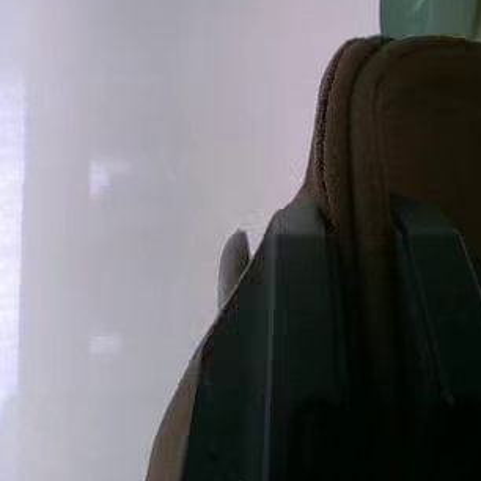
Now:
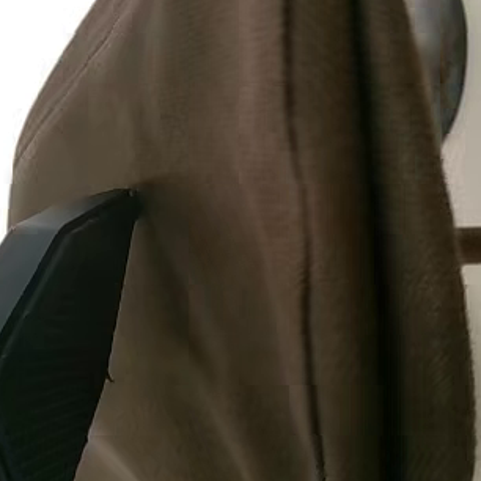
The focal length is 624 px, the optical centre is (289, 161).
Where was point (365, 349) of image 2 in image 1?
moved
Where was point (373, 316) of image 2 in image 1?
moved
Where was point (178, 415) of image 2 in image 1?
out of view
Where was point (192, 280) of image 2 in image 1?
out of view
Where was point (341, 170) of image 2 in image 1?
moved
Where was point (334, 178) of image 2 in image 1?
moved
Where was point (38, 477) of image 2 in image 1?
on the gripper
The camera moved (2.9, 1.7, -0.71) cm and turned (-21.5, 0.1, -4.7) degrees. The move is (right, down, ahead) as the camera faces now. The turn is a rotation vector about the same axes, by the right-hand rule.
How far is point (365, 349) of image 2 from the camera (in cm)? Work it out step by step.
Match in image 1: it moved, so can't triangulate
Depth: about 6.7 cm
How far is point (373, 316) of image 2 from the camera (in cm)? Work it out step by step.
Match in image 1: it moved, so can't triangulate
Depth: about 6.7 cm
